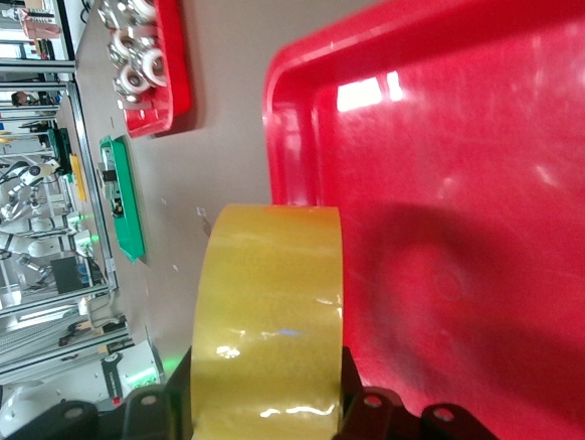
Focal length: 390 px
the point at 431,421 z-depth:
10.5 centimeters.
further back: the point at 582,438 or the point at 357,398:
The point at 582,438.
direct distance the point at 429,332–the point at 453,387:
3.1 centimeters.
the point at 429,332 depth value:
21.7 centimeters.
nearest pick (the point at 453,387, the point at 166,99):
The point at 453,387.
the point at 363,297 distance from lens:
26.4 centimeters.
